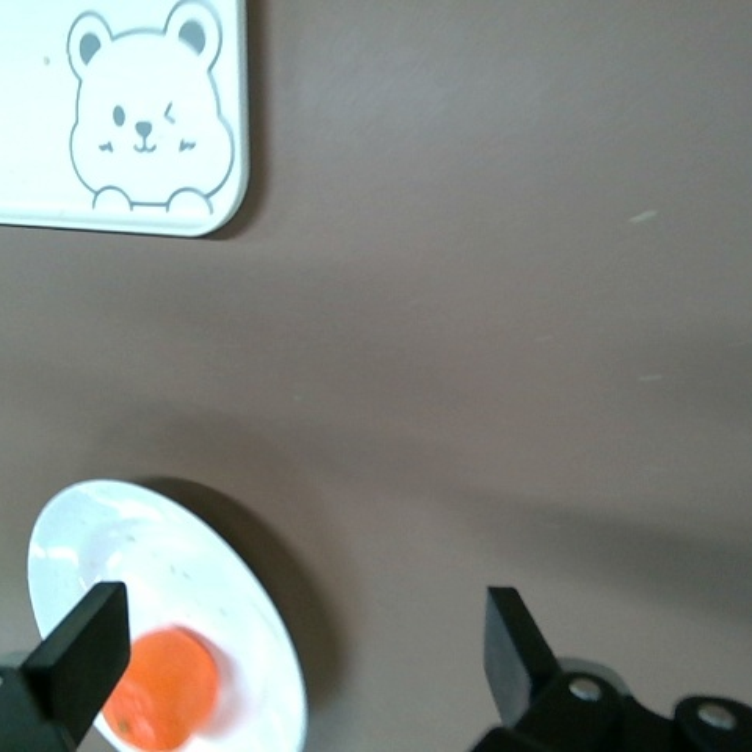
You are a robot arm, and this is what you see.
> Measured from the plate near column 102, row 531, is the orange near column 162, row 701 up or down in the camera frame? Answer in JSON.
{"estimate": "down"}
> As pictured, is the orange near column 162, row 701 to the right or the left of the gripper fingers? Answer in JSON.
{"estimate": "left"}
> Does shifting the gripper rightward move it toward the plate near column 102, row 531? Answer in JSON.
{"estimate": false}
